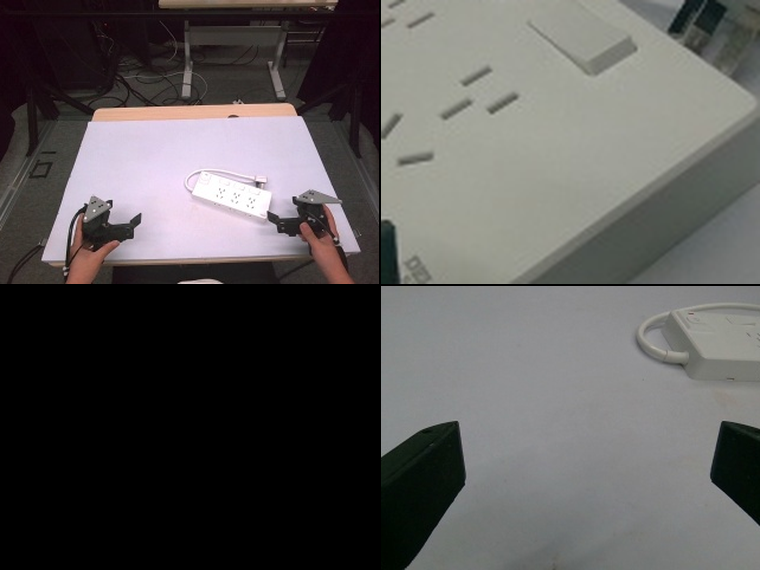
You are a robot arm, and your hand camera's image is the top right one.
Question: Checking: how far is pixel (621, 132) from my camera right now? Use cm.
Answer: 13.0 centimeters

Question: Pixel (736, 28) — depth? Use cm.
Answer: 16.3 centimeters

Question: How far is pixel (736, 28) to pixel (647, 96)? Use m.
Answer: 0.044 meters

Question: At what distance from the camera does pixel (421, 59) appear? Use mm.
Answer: 160 millimeters

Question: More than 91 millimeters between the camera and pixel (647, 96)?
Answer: Yes

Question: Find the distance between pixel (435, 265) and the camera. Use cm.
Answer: 11.7 centimeters

